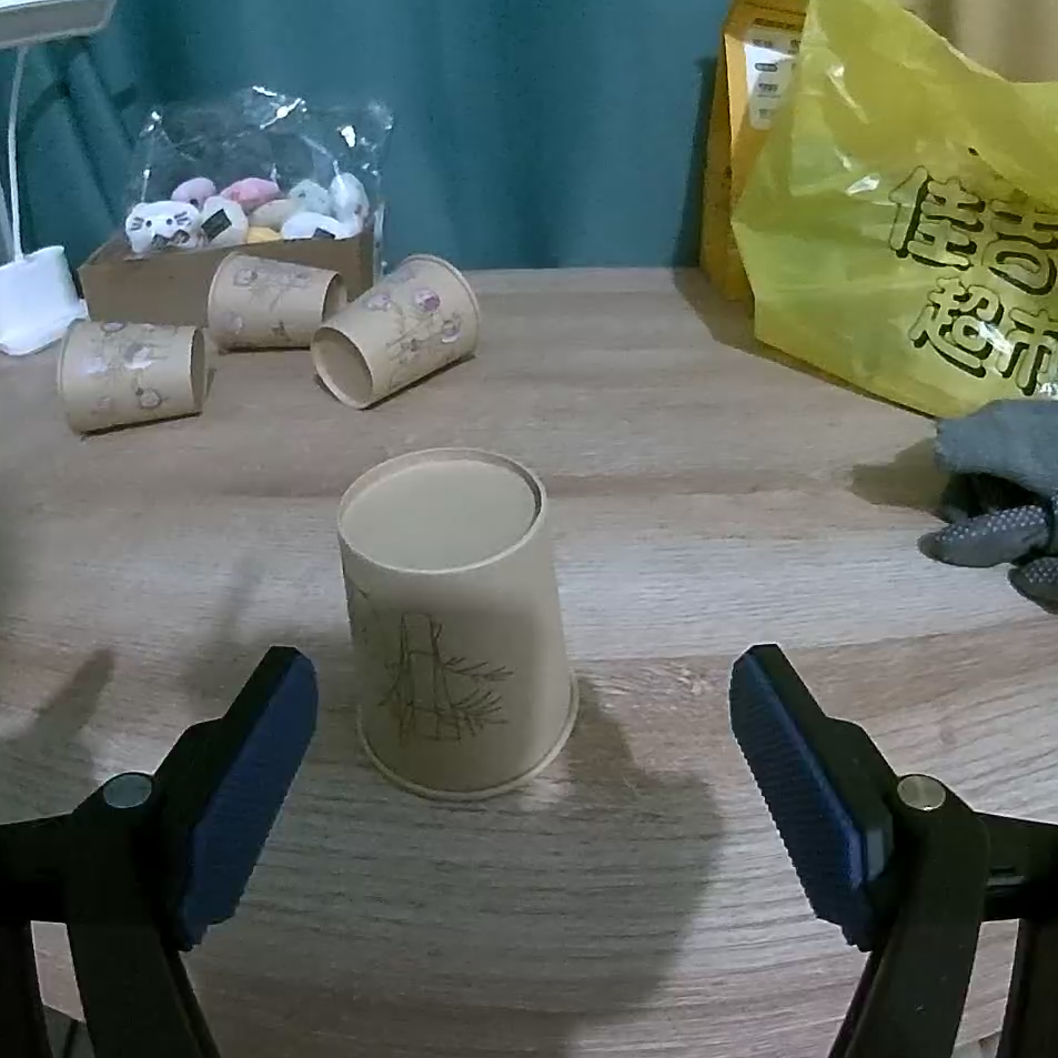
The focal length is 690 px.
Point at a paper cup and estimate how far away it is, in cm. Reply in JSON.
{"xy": [467, 693], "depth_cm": 16.7}
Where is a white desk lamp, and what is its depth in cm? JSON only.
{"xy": [30, 292], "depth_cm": 50.6}
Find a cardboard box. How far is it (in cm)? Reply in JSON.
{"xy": [165, 286], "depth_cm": 48.4}
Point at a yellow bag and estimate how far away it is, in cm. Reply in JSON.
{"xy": [949, 237], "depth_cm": 33.4}
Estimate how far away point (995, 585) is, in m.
0.239
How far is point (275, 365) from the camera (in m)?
0.439
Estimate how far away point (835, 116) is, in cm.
34.3
